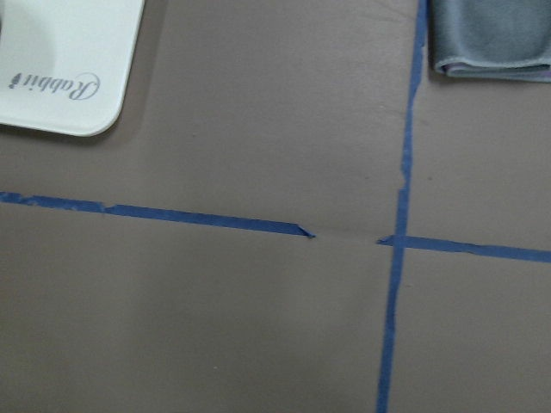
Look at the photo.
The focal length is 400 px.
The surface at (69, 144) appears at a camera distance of 14.8 in.
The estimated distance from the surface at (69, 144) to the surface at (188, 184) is 4.8 in.
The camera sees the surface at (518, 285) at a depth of 13.4 in.
